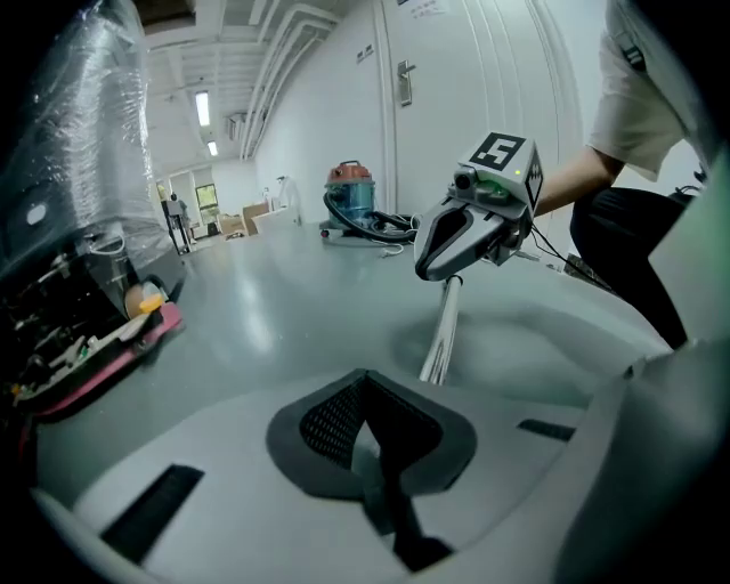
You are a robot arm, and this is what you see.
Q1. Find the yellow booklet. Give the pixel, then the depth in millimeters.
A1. I can't answer that: there isn't a yellow booklet in the photo.

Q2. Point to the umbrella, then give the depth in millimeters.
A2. I can't find the umbrella in this picture.

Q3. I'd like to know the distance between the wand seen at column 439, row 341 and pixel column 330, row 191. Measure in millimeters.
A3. 904 mm

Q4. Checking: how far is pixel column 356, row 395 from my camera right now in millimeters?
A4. 93 mm

